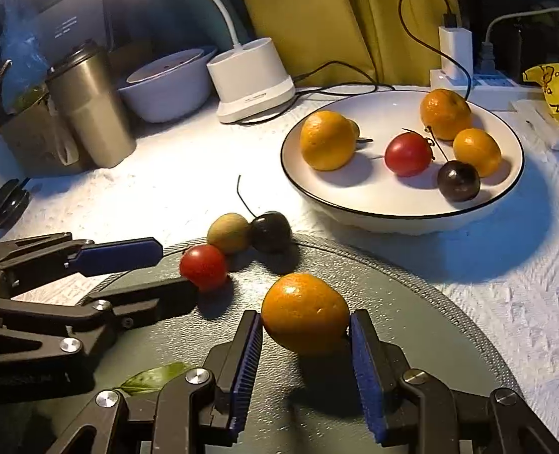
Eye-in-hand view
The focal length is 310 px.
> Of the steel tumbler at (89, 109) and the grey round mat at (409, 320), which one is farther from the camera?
steel tumbler
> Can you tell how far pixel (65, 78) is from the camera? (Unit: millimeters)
267
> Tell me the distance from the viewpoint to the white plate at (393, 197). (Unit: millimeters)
190
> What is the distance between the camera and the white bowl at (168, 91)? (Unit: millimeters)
360
